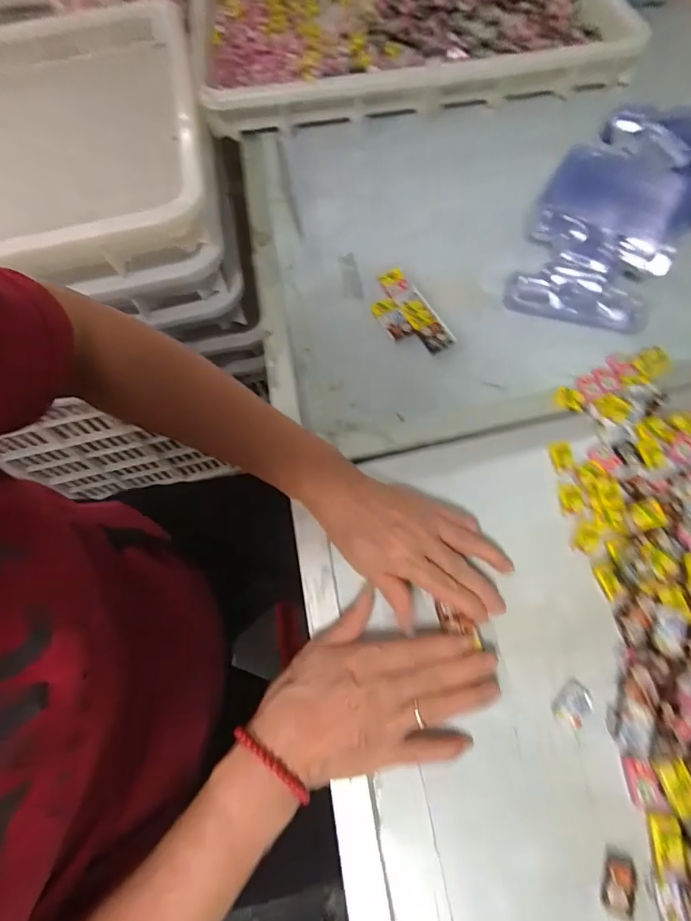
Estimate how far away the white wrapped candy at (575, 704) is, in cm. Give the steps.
Opposite edges: (583, 684), (558, 720)
True size ≈ 3.0 cm
Size in the image = √((583 − 558)² + (720 − 684)²) = 44 px
Focal length ≈ 460 px
Depth = focal length × true size / size in the image = 460 × 3.0 / 44 = 31.4 cm
